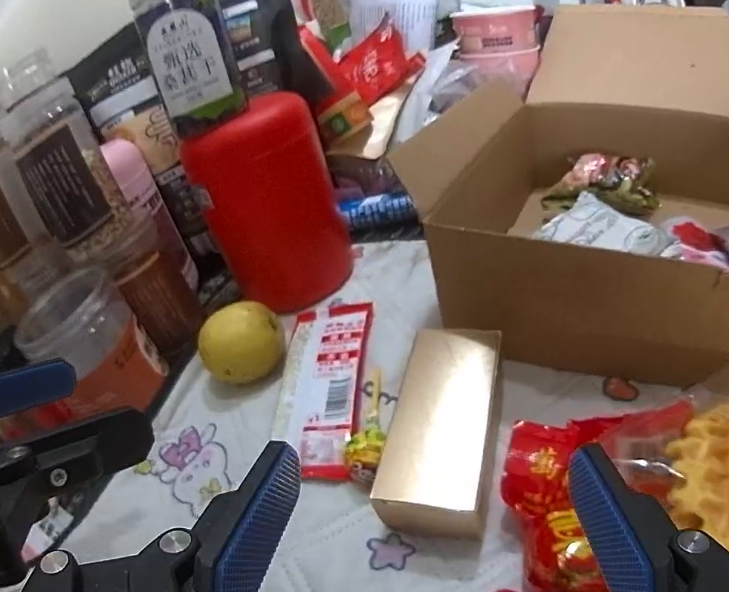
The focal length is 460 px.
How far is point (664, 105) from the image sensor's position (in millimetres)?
302

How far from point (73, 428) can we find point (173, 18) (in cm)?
23.9

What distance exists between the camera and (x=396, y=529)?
18.5cm

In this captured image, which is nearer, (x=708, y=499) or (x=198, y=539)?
(x=198, y=539)

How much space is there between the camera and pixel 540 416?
0.707 feet

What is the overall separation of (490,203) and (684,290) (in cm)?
17.2

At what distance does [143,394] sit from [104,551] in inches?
4.24

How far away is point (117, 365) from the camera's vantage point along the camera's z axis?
258 mm

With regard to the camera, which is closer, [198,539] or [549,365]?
[198,539]

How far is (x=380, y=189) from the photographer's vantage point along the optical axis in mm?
440

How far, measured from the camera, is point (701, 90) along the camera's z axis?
0.293 m

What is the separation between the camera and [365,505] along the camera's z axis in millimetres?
204

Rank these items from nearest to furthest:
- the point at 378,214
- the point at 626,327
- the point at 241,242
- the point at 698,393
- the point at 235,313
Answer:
the point at 698,393
the point at 626,327
the point at 235,313
the point at 241,242
the point at 378,214

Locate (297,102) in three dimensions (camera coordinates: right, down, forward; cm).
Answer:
(-5.0, -13.3, 29.7)

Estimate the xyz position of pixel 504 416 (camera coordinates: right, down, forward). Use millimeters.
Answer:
(71, 62, 222)

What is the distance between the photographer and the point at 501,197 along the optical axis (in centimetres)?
33.4

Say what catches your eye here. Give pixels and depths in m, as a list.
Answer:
- red canister (266,199): 0.300 m
- gold carton (439,428): 0.188 m
- lemon (242,340): 0.277 m
- open cardboard box (644,292): 0.172 m
- long red-and-white sachet (328,385): 0.267 m

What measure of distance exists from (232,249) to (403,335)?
0.461ft
